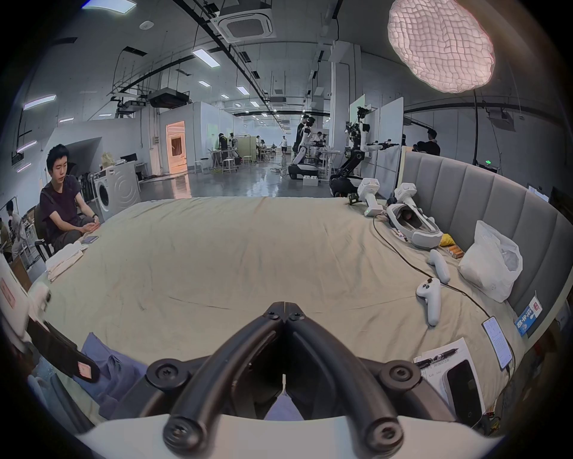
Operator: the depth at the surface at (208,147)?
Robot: 587 cm, roughly.
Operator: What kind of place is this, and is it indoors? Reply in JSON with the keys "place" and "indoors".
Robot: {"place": "large open workshop or lab", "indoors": true}
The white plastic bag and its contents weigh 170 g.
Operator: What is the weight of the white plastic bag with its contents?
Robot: 170 g
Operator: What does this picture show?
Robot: A wide-angle view from behind a dark gripper shows a large cloth-covered surface with devices along its right side, in a big open room with a seated person and robot-like machines beyond.
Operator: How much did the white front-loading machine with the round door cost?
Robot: The photo can't show what it cost.
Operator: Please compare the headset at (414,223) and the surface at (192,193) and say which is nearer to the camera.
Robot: The nearer one is the headset at (414,223).
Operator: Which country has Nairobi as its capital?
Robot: Kenya
